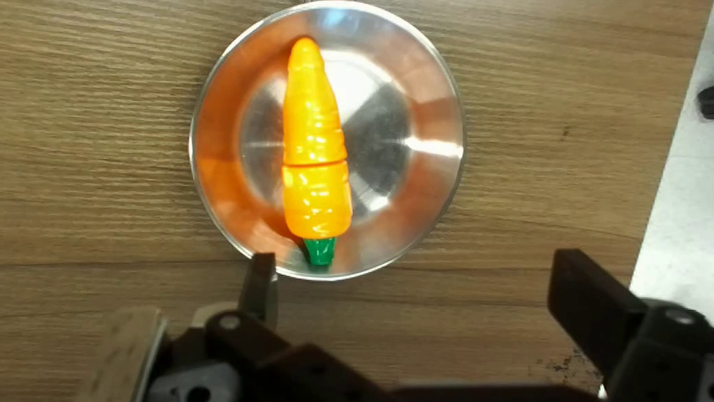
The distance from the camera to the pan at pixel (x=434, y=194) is 28 cm.
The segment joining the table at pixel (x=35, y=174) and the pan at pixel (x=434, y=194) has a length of 21 cm.
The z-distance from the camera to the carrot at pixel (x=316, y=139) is 24 cm.
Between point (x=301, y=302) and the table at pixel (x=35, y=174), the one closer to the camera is the table at pixel (x=35, y=174).
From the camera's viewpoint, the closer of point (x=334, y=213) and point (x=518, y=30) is point (x=334, y=213).
